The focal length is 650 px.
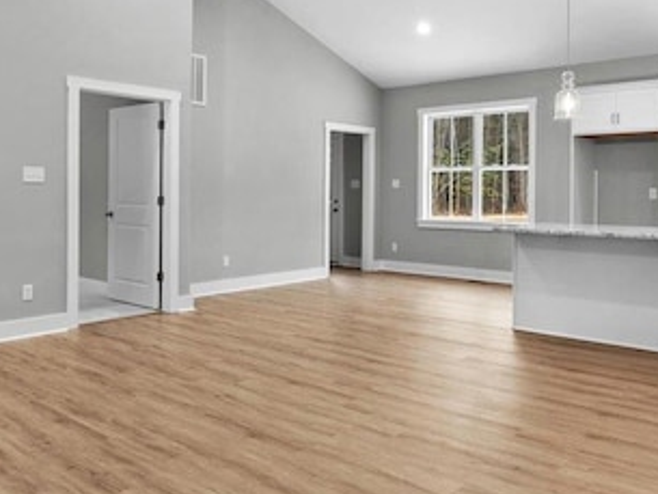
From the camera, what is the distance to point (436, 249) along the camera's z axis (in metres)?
9.23

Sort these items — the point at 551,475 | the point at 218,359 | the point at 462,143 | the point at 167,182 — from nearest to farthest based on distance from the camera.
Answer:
1. the point at 551,475
2. the point at 218,359
3. the point at 167,182
4. the point at 462,143

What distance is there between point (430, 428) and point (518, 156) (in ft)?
19.4

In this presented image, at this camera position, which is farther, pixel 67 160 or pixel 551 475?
pixel 67 160

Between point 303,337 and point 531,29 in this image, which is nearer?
point 303,337

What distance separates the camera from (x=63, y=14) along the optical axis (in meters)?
5.30

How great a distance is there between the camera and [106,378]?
13.8 feet

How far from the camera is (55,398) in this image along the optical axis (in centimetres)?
383

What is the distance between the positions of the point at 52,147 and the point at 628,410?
458cm

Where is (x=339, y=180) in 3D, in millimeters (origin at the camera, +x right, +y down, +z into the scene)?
(169, -1087, 10344)

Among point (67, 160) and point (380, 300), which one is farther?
point (380, 300)

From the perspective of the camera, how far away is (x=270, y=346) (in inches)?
200

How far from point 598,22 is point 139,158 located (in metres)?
5.01

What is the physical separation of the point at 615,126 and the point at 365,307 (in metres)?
3.47

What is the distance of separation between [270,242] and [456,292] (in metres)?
2.31

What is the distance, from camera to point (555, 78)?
312 inches

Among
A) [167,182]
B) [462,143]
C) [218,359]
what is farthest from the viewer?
[462,143]

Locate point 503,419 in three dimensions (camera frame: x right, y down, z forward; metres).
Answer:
(0.91, 0.88, 3.49)

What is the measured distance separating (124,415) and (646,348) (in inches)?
146

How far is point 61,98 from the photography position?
5.34 metres

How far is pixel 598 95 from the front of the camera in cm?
729

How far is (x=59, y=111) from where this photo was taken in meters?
5.34

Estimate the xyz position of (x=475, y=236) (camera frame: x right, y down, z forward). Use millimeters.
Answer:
(1981, -170, 8873)
